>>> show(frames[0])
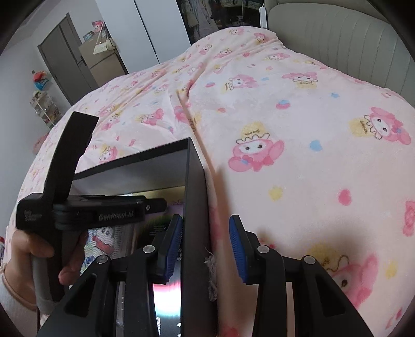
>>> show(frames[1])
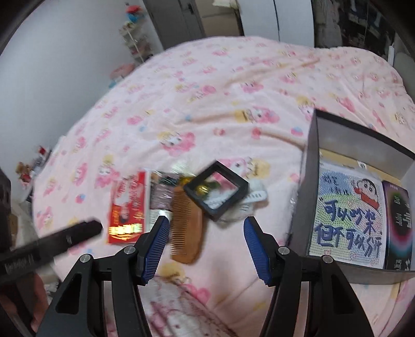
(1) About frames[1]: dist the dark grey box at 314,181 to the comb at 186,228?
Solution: 0.18 m
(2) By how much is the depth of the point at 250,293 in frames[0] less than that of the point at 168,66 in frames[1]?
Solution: 0.59 m
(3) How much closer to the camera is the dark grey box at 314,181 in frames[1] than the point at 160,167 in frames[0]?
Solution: 0.07 m
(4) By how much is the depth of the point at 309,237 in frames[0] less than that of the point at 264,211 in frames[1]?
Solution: 0.10 m
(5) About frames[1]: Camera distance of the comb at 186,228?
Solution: 0.22 m
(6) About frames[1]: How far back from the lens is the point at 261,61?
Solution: 0.52 m
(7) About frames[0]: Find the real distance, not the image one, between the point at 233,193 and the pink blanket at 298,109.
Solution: 0.18 m
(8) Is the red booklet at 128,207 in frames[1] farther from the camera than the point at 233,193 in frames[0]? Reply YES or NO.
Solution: YES
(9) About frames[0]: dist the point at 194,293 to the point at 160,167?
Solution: 0.17 m
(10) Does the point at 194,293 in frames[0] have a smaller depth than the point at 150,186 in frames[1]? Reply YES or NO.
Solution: YES
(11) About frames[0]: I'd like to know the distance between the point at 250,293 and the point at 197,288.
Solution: 0.07 m
